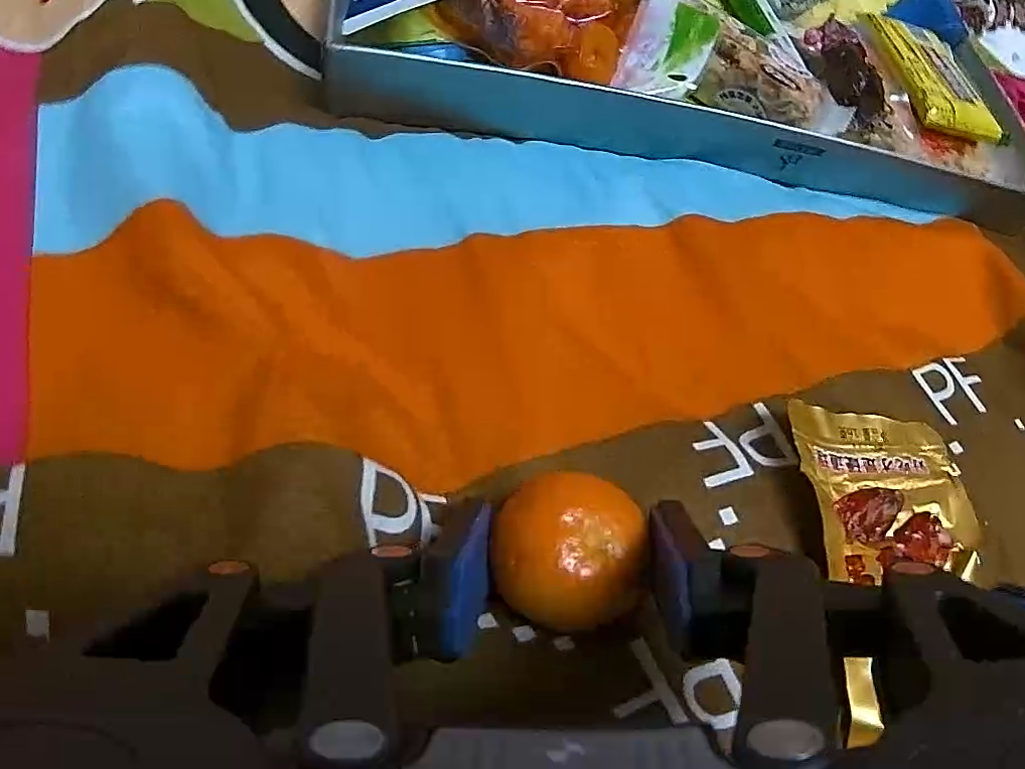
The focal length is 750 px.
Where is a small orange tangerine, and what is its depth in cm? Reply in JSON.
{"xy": [568, 561], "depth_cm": 13.3}
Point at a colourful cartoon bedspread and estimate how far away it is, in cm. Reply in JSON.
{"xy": [260, 299], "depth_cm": 16.5}
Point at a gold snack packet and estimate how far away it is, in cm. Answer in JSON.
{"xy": [889, 503], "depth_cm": 18.4}
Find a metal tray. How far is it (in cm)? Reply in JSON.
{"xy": [633, 116], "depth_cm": 26.5}
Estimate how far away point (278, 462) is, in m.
0.133
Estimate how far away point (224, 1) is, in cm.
25.4
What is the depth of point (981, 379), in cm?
23.7
